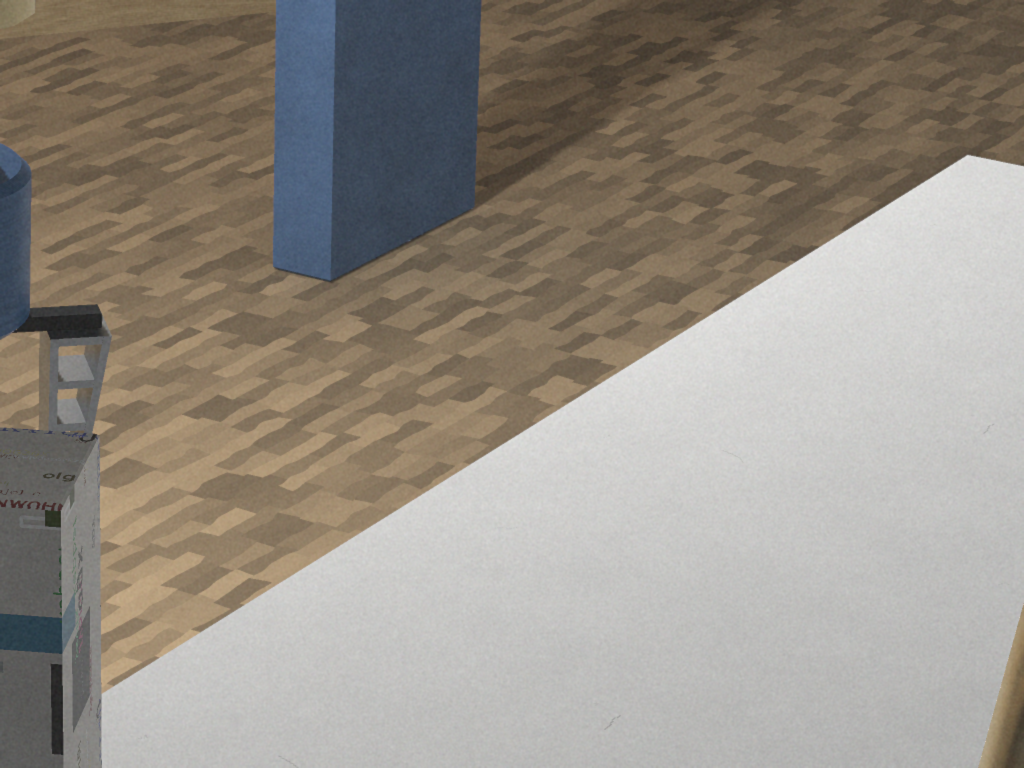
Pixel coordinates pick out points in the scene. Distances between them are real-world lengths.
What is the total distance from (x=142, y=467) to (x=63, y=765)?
2.358 metres

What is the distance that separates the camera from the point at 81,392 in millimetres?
1395

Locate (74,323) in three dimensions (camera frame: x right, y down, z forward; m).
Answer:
(-0.164, -0.023, 1.372)

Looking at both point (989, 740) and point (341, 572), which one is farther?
point (341, 572)

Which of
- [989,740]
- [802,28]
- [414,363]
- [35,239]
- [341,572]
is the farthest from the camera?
[802,28]

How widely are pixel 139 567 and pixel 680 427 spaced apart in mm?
1398

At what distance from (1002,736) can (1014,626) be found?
656 millimetres

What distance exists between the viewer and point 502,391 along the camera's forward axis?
11.724ft

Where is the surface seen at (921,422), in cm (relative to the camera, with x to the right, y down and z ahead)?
(20.7, 1.9, 184.9)

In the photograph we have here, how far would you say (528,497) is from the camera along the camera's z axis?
5.719 ft

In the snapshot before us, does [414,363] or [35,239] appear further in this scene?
[35,239]

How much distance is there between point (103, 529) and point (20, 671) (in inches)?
88.08

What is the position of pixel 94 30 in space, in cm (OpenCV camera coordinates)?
(-53.4, -45.2, 467.9)

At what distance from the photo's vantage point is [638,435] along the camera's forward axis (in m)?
1.820

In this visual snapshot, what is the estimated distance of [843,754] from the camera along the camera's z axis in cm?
150.7

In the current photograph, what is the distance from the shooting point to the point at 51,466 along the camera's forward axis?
3.334 feet

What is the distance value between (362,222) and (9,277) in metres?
2.538

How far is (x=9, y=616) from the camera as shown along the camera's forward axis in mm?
1003

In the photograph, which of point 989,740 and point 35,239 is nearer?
point 989,740

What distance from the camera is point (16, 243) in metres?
1.332

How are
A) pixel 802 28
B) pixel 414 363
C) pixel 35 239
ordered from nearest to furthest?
pixel 414 363, pixel 35 239, pixel 802 28

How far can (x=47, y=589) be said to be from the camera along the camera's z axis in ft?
3.277

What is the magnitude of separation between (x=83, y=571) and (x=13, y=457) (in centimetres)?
3.8
